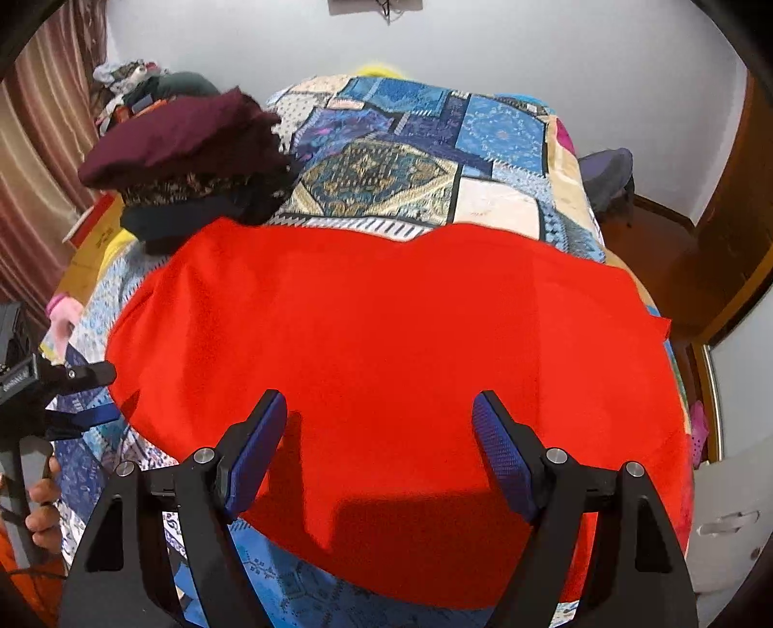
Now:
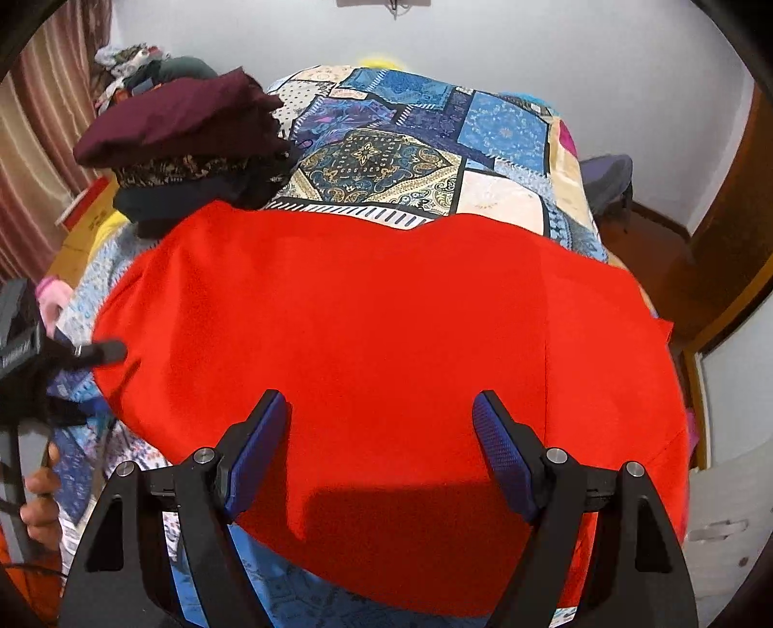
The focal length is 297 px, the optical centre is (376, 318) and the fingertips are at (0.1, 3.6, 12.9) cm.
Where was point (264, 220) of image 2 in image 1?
[267, 236]
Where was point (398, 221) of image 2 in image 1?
[397, 232]
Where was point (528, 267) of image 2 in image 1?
[523, 272]
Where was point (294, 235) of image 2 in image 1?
[296, 250]
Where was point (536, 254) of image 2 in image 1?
[529, 260]
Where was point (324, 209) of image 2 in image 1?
[325, 223]
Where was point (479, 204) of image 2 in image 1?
[475, 211]
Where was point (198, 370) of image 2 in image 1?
[206, 379]
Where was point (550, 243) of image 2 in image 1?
[544, 247]
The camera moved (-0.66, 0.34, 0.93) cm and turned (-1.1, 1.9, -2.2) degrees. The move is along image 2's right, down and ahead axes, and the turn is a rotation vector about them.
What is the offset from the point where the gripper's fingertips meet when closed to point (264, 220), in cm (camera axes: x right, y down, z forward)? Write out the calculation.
Match in image 1: (267, 236)
Lens distortion: small
With the camera's turn undone = (267, 236) rotated by (1.1, -1.9, 2.2) degrees = (258, 224)
Disparity in x = 258 - 264 = -6 px, too small to triangulate
Estimated depth ≈ 25.6 cm
Right of the camera ≈ -10.5 cm
Down from the camera ≈ -9.3 cm
From the fingertips = (right, down, depth) - fingertips = (-10.5, -9.3, 25.6) - (0.1, 3.6, 12.9) = (-10.6, -12.9, 12.7) cm
Between the fingers? no
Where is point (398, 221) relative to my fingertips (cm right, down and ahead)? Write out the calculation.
Match in image 1: (397, 232)
Lens distortion: small
With the camera's turn undone = (397, 232) rotated by (1.1, -1.9, 2.2) degrees = (391, 227)
Disparity in x = 391 - 398 = -7 px, too small to triangulate
Estimated depth ≈ 26.3 cm
Right of the camera ≈ 2.1 cm
Down from the camera ≈ -9.0 cm
From the fingertips = (right, down, depth) - fingertips = (2.1, -9.0, 26.3) - (0.1, 3.6, 12.9) = (2.0, -12.6, 13.4) cm
Between the fingers? no
